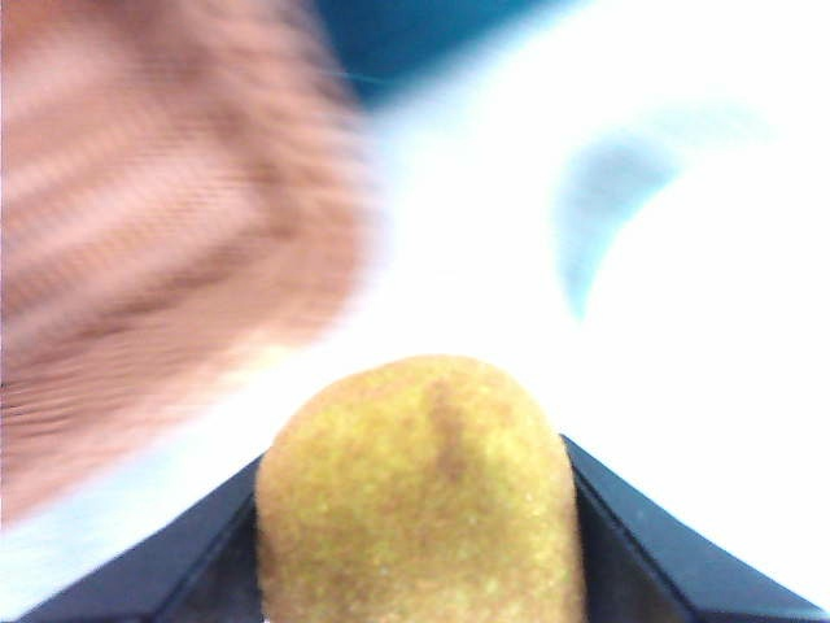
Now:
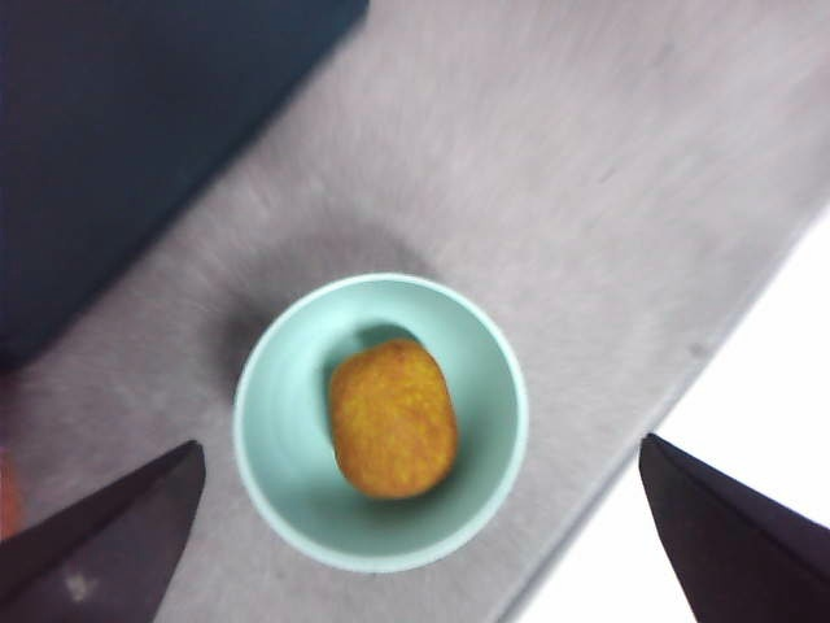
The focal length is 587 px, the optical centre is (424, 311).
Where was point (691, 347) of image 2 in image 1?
out of view
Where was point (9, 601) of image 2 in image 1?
on the gripper
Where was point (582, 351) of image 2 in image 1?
out of view
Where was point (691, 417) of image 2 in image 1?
out of view
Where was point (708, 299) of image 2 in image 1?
out of view
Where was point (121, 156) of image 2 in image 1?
out of view
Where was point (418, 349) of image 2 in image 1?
moved
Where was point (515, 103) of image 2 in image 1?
out of view
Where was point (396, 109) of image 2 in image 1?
out of view
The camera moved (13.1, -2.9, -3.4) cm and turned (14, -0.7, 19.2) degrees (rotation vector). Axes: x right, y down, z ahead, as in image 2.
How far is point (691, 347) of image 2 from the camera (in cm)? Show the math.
Match in image 1: out of view, so can't triangulate
Estimated depth: about 32.4 cm
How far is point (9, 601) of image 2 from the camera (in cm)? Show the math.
Match in image 1: it moves with the camera, so can't triangulate
Estimated depth: about 7.2 cm
